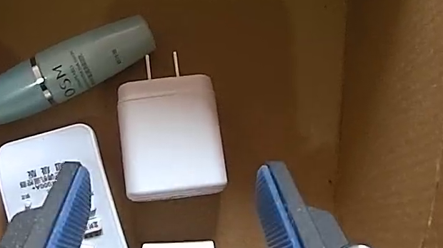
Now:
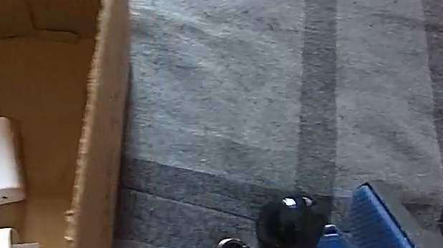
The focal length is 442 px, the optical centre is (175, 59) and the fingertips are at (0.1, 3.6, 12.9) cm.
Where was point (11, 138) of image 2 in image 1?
[212, 105]
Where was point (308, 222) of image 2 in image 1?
out of view
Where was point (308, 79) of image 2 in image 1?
out of view
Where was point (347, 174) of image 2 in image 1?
out of view
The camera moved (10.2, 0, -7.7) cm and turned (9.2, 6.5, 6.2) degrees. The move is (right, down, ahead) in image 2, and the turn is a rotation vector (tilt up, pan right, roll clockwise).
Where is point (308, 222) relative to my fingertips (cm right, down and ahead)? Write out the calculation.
Match in image 1: out of view, so can't triangulate
Depth: about 23.5 cm
Right of the camera: about 7.7 cm
Down from the camera: about 9.4 cm
From the fingertips = (right, down, depth) - fingertips = (7.7, 9.4, 23.5) - (0.1, 3.6, 12.9) = (7.6, 5.8, 10.6) cm
Between the fingers? no
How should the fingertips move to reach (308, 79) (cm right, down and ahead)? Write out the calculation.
Match in image 1: out of view, so can't triangulate
Depth: about 31.9 cm
Right of the camera: about 9.9 cm
Down from the camera: about 1.5 cm
From the fingertips = (right, down, depth) - fingertips = (9.9, 1.5, 31.9) - (0.1, 3.6, 12.9) = (9.8, -2.1, 19.0) cm
Between the fingers? no
